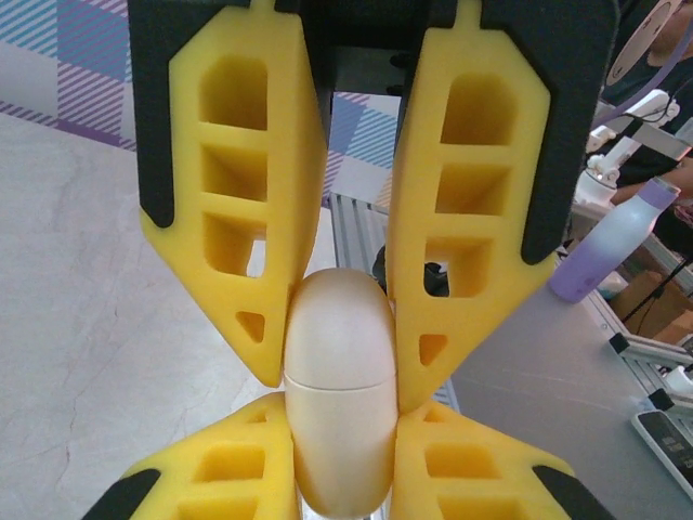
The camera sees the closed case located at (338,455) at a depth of 3 in.
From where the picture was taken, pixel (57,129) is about 23 in away.
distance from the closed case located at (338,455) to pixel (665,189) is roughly 31 in
